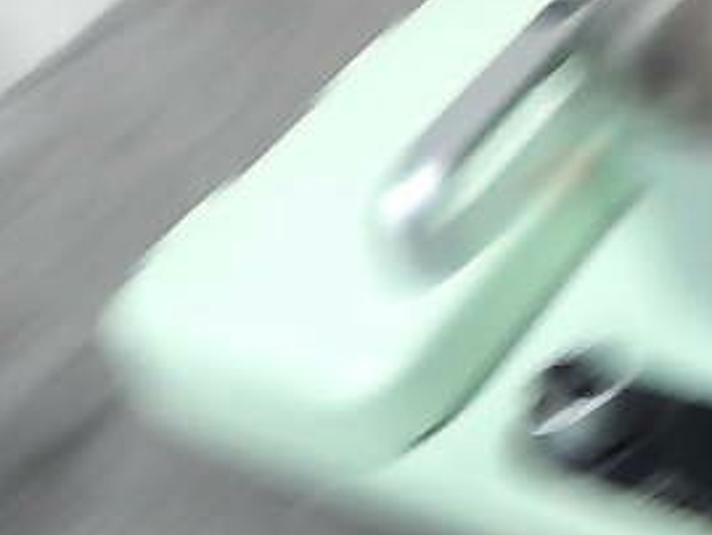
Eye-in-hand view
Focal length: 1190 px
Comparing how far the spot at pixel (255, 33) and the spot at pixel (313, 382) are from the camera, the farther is the spot at pixel (255, 33).
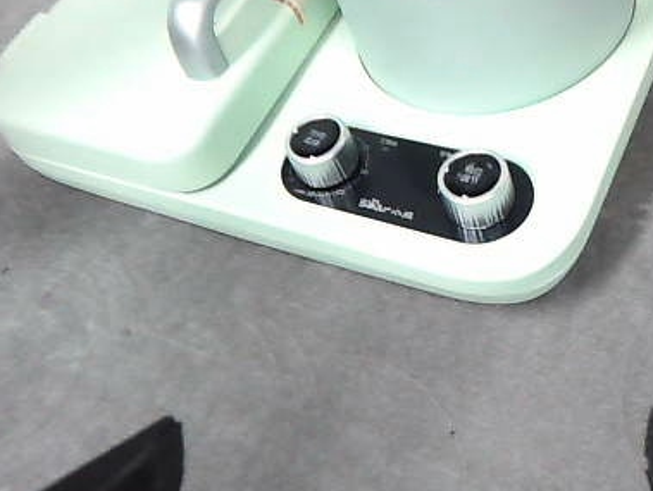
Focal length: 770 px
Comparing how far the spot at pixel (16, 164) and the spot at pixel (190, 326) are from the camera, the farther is the spot at pixel (16, 164).
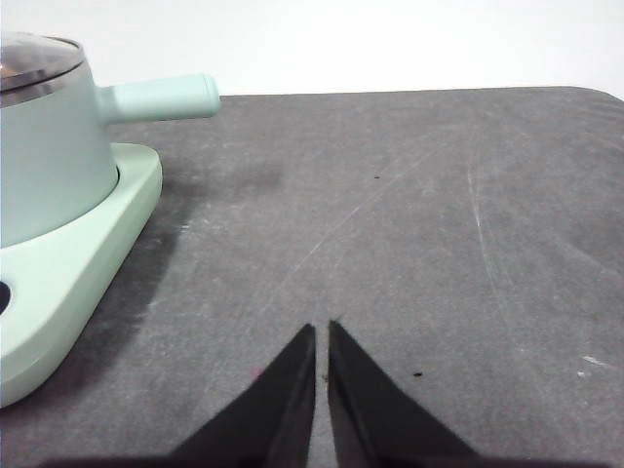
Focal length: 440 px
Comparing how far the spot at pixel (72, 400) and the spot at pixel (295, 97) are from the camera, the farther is the spot at pixel (295, 97).
